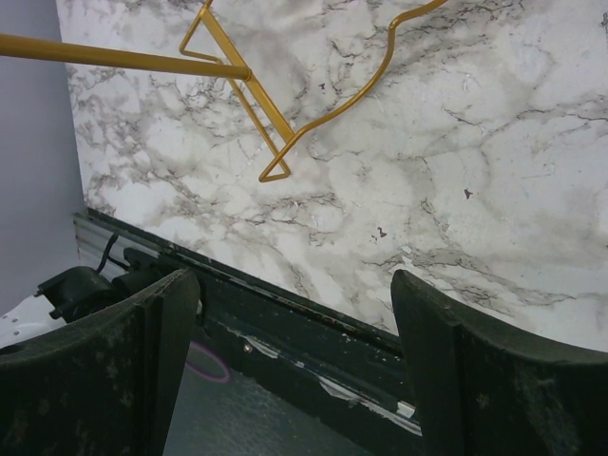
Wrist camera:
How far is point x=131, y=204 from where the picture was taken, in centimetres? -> Roughly 57.4 centimetres
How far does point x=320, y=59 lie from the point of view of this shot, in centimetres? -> Roughly 32.0 centimetres
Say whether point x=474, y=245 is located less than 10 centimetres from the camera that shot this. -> No
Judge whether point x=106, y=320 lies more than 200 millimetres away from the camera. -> No
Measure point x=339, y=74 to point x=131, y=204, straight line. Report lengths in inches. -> Roughly 16.0 inches
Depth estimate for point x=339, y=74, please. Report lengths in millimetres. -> Roughly 313 millimetres
